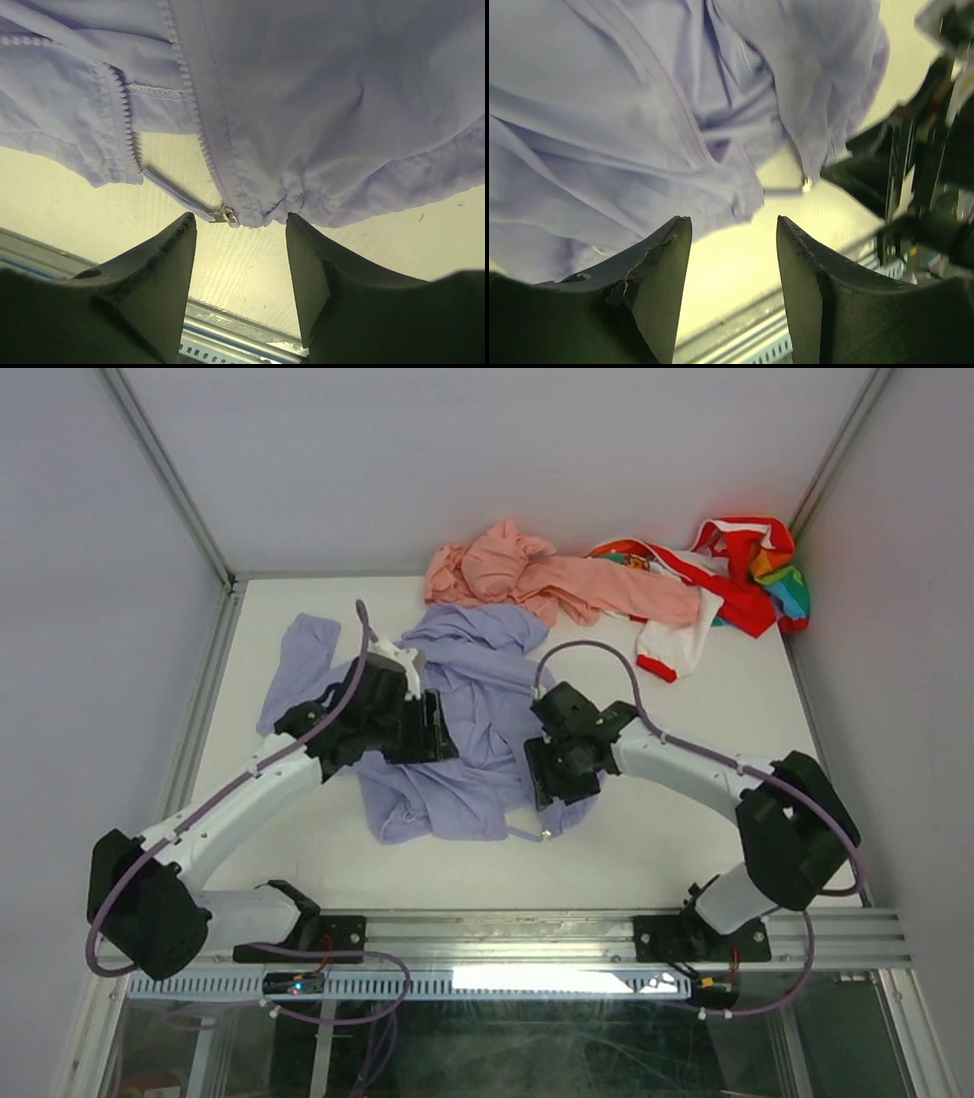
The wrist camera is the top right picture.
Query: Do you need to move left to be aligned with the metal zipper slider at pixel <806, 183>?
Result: No.
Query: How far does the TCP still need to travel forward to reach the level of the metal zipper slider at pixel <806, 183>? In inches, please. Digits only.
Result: 5.8
